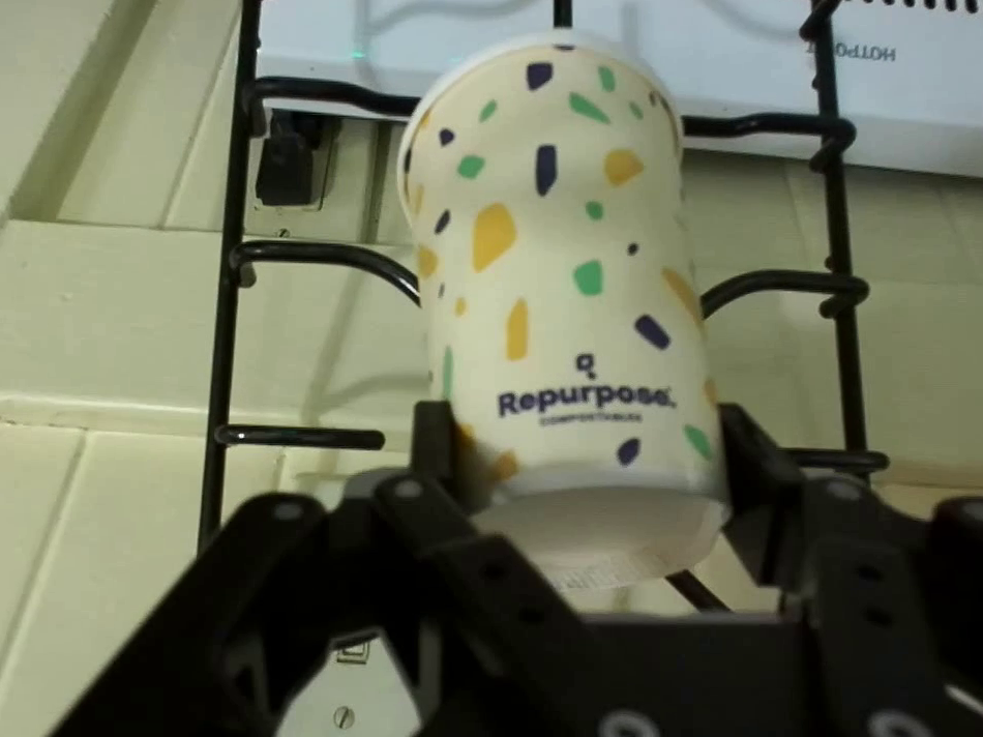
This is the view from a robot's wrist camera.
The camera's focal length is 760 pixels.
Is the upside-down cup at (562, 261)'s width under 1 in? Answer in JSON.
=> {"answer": false}
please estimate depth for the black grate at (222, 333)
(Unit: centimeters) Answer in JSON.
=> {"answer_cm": 25.8}
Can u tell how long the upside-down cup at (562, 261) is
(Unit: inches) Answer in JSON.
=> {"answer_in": 5.1}
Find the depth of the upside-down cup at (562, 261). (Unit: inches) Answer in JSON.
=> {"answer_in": 6.1}
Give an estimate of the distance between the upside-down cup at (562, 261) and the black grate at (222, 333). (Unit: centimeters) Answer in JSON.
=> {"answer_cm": 14.3}
